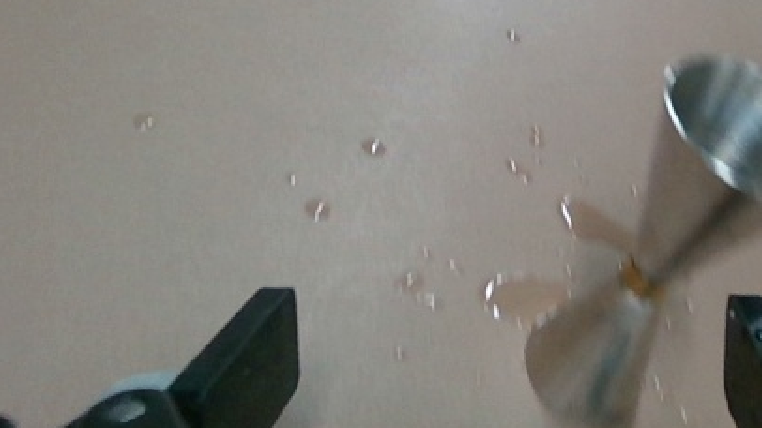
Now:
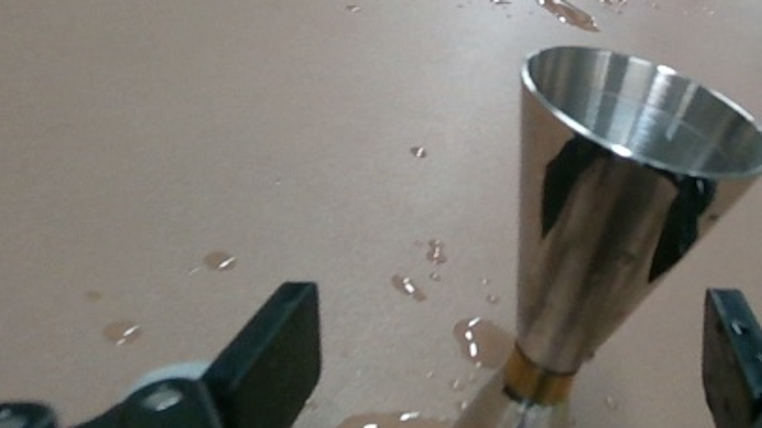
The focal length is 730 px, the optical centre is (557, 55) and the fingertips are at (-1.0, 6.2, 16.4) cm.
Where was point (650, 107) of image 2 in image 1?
[758, 112]
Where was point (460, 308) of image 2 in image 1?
[560, 186]
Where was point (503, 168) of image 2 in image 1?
[586, 50]
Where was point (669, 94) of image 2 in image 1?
out of view
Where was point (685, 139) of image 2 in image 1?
out of view
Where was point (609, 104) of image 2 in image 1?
[722, 101]
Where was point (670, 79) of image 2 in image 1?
out of view
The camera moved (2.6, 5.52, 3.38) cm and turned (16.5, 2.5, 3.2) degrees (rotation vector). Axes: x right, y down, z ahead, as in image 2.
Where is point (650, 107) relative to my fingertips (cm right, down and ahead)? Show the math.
In image 1: (758, 112)
Lens distortion: small
Without the rotation = (758, 112) rotated by (-16.5, -2.5, -3.2) degrees = (745, 321)
Parallax in y = 321 - 107 = 214 px
Pixels from centre = 321 - 55 = 266 px
Depth = (focal length * move down - pixels from centre * move ahead) / parallax = (730 * 5.52 - 266 * 3.38) / 214 = (4029.6 - 899.08) / 214 = 3130.52 / 214 = 14.6 cm
Right of the camera = (x - centre x) * depth / focal length = (650 - 557) * 14.6 / 730 = 1.9 cm
Down from the camera = (y - centre y) * depth / focal length = (107 - 55) * 14.6 / 730 = 1.0 cm
Offset = (right, down, depth) - fingertips = (1.9, 1.0, 14.6) - (-1.0, 6.2, 16.4) = (2.9, -5.2, -1.8) cm
Between the fingers? no
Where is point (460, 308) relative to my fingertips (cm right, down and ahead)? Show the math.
In image 1: (560, 186)
Lens distortion: small
Without the rotation = (560, 186) rotated by (-16.5, -2.5, -3.2) degrees = (541, 422)
Parallax in y = 422 - 308 = 114 px
Pixels from centre = 422 - 55 = 367 px
Depth = (focal length * move down - pixels from centre * move ahead) / parallax = (730 * 5.52 - 367 * 3.38) / 114 = (4029.6 - 1240.46) / 114 = 2789.14 / 114 = 24.5 cm
Right of the camera = (x - centre x) * depth / focal length = (460 - 557) * 24.5 / 730 = -3.3 cm
Down from the camera = (y - centre y) * depth / focal length = (308 - 55) * 24.5 / 730 = 8.5 cm
Offset = (right, down, depth) - fingertips = (-3.3, 8.5, 24.5) - (-1.0, 6.2, 16.4) = (-2.3, 2.3, 8.1) cm
Between the fingers? no
